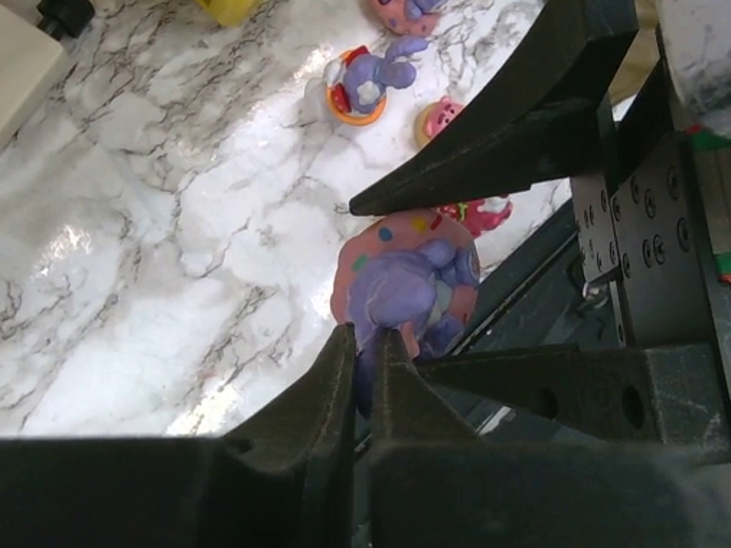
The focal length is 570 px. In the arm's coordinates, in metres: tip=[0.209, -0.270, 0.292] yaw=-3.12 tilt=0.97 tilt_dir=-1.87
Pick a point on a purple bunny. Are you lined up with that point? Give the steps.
Purple bunny: at (369, 75)
Spot straight below the gripper: (224, 302)
Gap right in the image ~ 0.078 m
Gap up in the image ~ 0.146 m
Image right, in the arm's axes = (cos(yaw), sin(yaw)) = (cos(-3.12), sin(-3.12)) = (-1.000, -0.022)
Image up, in the arm's axes = (-sin(yaw), cos(yaw)) = (0.022, -1.000)
Move = gap right * image right + gap up * image up = 0.078 * (-1.000, -0.022) + 0.146 * (0.022, -1.000) = (-0.075, -0.148) m
Target = tip + move = (0.209, -0.270) + (-0.075, -0.148) = (0.134, -0.418) m
Distance to move = sqrt((-0.075)**2 + (-0.148)**2) = 0.166 m
Lined up (within 0.02 m)? 0.166 >= 0.02, so no
